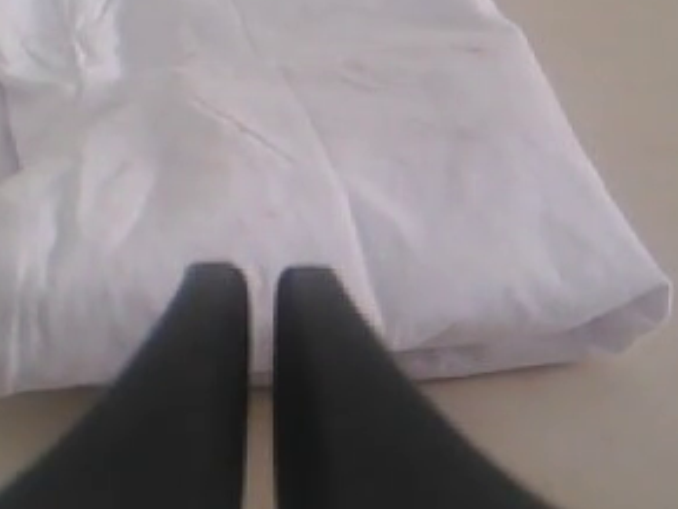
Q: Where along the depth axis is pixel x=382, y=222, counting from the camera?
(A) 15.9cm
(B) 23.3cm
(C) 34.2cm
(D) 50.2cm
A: (C)
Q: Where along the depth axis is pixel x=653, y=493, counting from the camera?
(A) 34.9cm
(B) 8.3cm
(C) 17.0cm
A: (A)
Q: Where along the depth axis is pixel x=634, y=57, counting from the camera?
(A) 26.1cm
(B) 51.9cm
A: (B)
